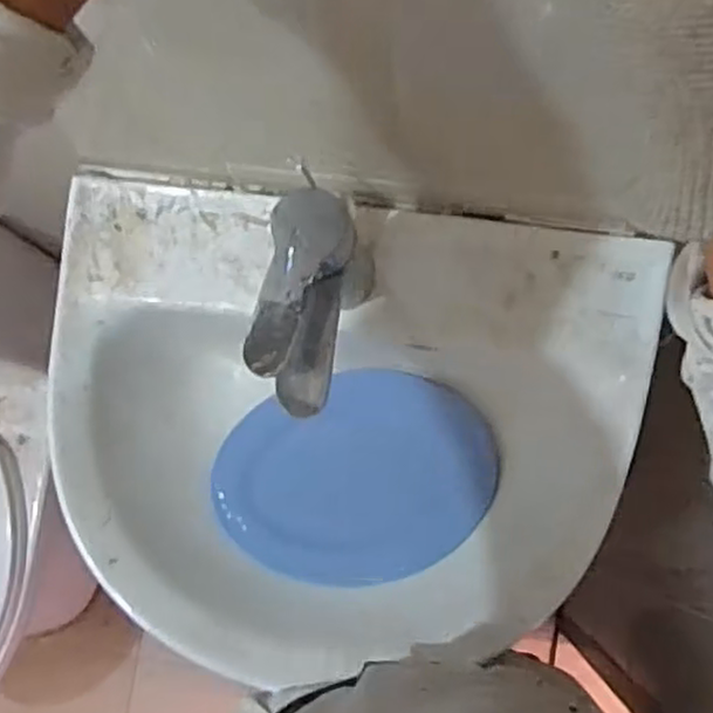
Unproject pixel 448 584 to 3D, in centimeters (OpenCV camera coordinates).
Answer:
(7.7, 19.1, 66.5)

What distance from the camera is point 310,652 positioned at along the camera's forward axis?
2.083ft

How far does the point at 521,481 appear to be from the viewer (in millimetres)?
658

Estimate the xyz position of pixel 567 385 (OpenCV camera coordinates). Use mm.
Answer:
(161, 23, 623)

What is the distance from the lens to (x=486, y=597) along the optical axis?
64.6 centimetres

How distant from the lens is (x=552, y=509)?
634 millimetres

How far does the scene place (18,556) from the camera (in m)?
1.05

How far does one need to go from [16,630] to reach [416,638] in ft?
2.19

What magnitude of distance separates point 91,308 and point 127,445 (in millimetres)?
121

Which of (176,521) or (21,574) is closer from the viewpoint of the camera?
(176,521)

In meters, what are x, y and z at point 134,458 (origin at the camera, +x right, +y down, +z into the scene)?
(-0.196, 0.090, 0.708)

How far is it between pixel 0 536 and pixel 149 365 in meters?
0.47

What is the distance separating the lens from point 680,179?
22.2 cm

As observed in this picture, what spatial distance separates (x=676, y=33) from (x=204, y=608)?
571 mm

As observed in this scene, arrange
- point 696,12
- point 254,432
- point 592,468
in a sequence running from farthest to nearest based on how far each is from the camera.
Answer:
point 254,432, point 592,468, point 696,12

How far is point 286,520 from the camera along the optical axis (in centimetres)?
76.3

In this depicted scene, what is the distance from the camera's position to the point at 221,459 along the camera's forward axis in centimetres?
74.6

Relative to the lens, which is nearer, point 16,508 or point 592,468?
point 592,468

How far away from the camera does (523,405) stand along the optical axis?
65.6 cm

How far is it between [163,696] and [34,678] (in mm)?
218

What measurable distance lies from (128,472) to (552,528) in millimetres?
363

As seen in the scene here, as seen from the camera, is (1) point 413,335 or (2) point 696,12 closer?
(2) point 696,12

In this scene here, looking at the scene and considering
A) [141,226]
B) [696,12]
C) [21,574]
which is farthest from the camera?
[21,574]
